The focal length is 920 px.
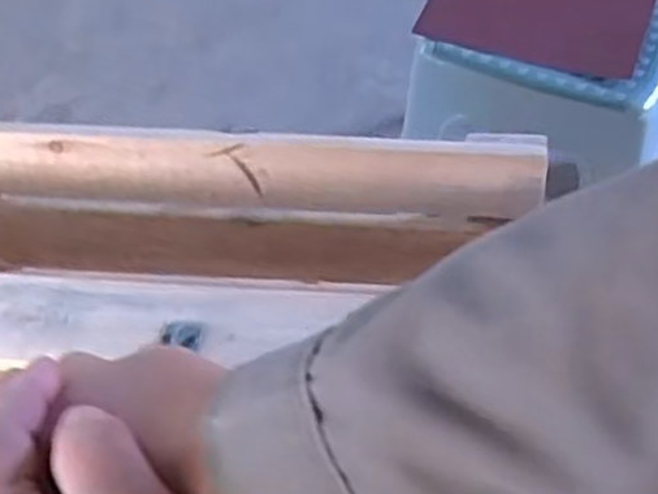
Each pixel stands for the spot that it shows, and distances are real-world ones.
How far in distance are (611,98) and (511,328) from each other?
78.4cm

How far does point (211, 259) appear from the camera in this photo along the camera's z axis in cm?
75.1

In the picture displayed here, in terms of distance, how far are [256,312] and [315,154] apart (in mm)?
146

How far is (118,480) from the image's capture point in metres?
0.321

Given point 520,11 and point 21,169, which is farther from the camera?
point 520,11

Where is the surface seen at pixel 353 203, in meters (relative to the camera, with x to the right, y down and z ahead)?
(0.019, -0.033, 0.697)

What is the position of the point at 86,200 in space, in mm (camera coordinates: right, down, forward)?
(-184, -36, 729)

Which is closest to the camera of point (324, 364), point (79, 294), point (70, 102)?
point (324, 364)

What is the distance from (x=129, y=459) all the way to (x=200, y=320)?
23.9 cm

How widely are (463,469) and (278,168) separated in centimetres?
40.2

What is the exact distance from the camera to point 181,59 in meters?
1.635

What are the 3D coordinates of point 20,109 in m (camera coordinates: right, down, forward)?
(-0.517, -0.232, 1.612)

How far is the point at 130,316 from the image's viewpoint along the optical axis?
1.893ft

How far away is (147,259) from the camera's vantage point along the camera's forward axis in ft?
2.490

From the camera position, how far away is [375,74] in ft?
4.801

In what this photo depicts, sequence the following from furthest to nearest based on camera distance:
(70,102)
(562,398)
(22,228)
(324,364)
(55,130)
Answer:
1. (70,102)
2. (22,228)
3. (55,130)
4. (324,364)
5. (562,398)

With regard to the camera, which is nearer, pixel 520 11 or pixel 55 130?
pixel 55 130

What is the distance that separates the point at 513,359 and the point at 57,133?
48.2 centimetres

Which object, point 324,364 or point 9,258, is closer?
point 324,364

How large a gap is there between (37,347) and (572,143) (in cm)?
68.2

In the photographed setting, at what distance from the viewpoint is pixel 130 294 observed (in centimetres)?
58.5

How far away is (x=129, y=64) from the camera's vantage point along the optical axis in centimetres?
162.7

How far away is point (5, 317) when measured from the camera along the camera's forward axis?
0.578 metres
